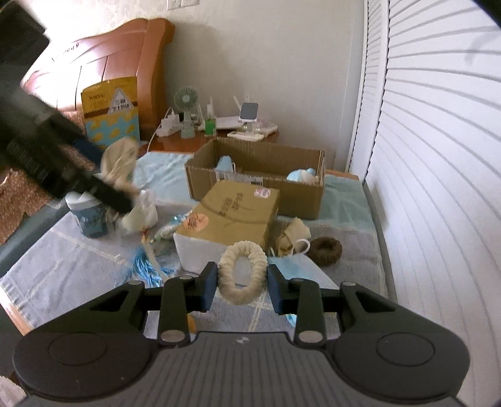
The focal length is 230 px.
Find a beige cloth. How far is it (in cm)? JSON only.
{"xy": [296, 231], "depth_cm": 28.9}
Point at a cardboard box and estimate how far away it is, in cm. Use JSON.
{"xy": [265, 164], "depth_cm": 46.6}
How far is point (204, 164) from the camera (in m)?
0.432
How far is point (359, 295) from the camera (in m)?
0.078
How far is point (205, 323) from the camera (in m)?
0.219
